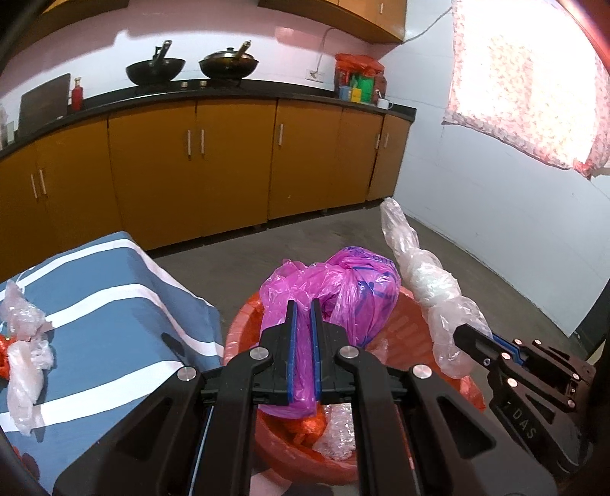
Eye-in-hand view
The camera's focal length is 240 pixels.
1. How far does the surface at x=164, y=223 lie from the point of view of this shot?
0.943 meters.
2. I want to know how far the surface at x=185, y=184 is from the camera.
0.917 meters.
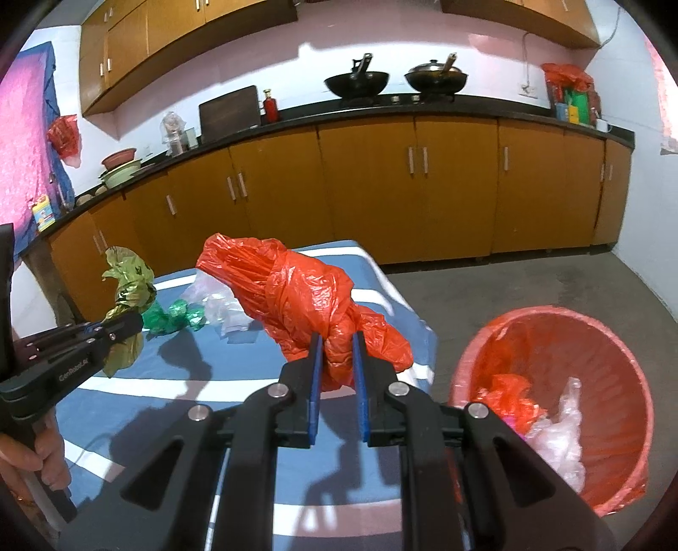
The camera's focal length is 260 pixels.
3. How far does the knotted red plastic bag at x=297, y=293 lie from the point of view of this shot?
0.127 meters.
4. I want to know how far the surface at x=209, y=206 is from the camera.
1.090 meters.
